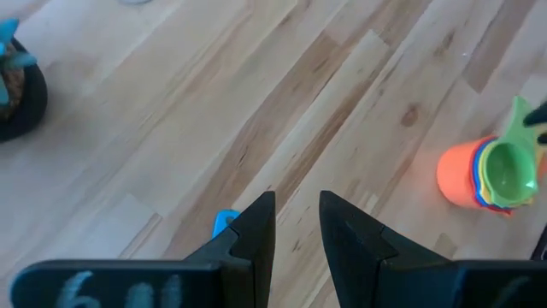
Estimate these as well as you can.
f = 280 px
**Question:** Is the small plant near (x=15, y=60) to the gripper's left or to its right?
**Answer:** left

**Question:** If the end effector travels 5.2 centimeters straight along where it's pointed, does it stop short of the small plant near (x=15, y=60)?
**Answer:** Yes.

**Question:** in the cam frame, jaws up or down toward the small plant near (x=15, y=60)
**Answer:** up

